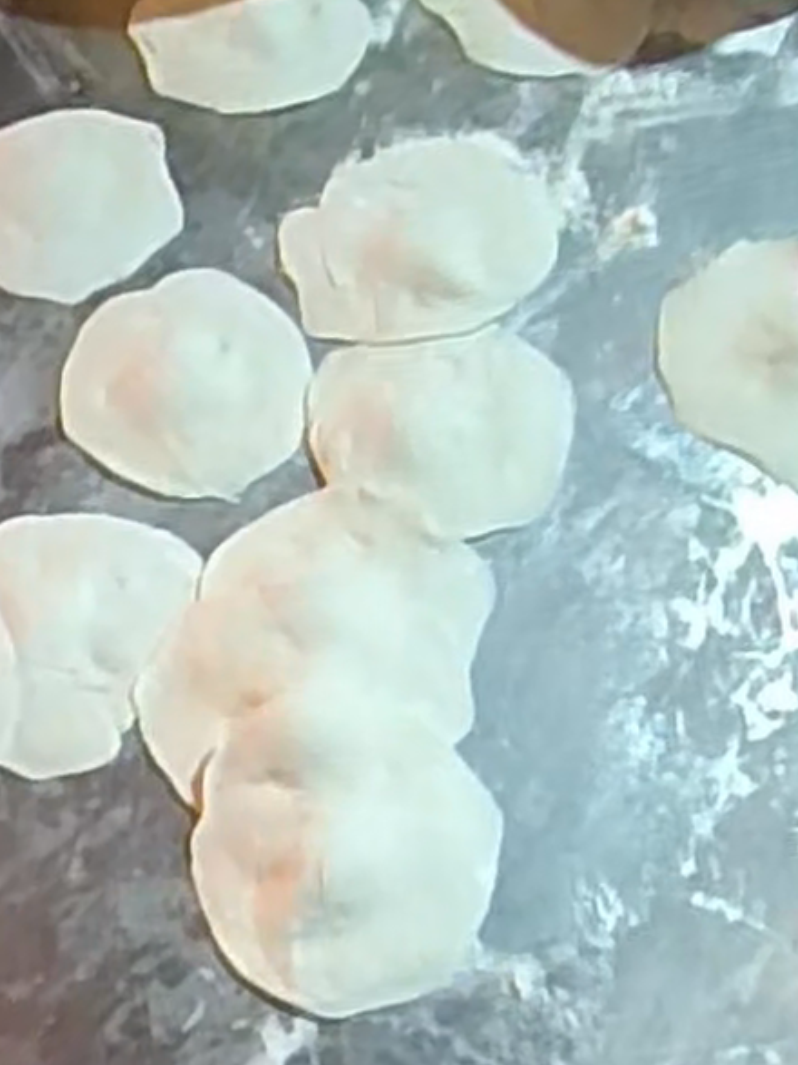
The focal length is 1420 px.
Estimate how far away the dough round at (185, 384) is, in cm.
56.0
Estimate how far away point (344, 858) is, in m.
0.458
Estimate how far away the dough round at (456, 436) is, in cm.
54.6
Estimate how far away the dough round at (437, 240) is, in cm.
59.0
